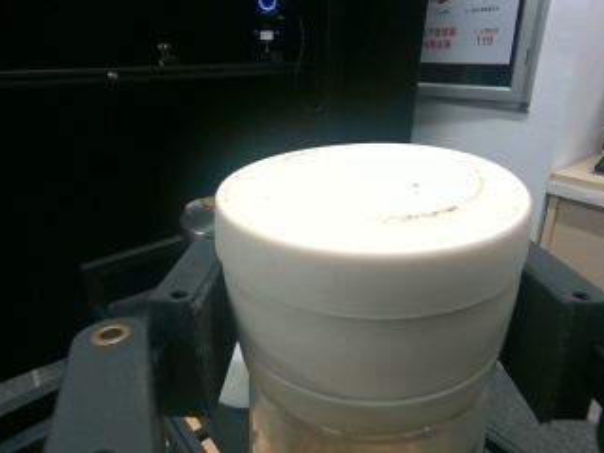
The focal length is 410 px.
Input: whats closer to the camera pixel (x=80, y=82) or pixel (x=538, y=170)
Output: Pixel (x=80, y=82).
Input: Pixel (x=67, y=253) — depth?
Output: 1.17 meters.
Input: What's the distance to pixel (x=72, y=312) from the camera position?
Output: 1.24 meters.
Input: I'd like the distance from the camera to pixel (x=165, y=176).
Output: 1.25 meters.
